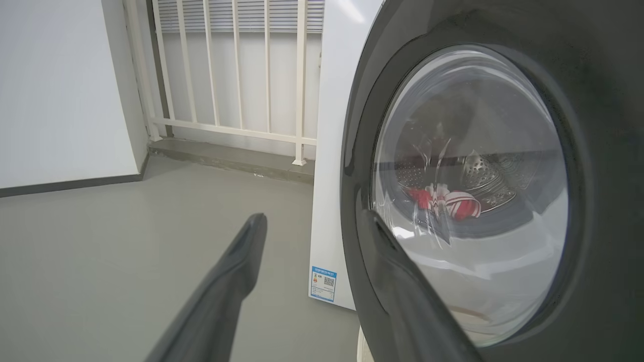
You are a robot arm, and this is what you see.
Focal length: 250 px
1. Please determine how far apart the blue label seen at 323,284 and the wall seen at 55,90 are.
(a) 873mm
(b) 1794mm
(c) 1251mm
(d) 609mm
c
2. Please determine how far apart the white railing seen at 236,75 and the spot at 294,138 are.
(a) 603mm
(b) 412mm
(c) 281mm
b
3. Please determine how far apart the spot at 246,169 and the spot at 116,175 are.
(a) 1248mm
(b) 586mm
b
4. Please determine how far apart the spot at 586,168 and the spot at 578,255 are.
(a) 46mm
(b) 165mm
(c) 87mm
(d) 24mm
a
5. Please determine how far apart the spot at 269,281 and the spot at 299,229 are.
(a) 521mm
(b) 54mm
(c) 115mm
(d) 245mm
d
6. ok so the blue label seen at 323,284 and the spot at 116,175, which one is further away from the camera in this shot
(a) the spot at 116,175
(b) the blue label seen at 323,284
a
